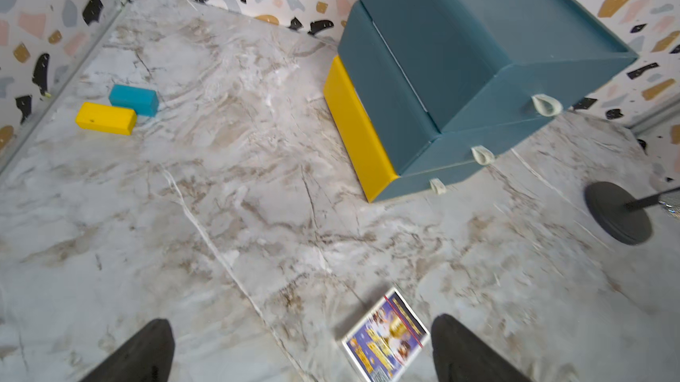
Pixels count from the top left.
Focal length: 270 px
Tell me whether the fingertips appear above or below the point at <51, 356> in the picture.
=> above
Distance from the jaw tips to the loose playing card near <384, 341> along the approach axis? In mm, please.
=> approx. 115 mm
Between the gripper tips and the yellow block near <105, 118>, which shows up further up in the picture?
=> the yellow block near <105, 118>
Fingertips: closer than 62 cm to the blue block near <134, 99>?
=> yep
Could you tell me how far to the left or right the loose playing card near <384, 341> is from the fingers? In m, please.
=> 0.087 m to the right
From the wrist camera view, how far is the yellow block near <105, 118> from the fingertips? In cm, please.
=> approx. 35.7 cm
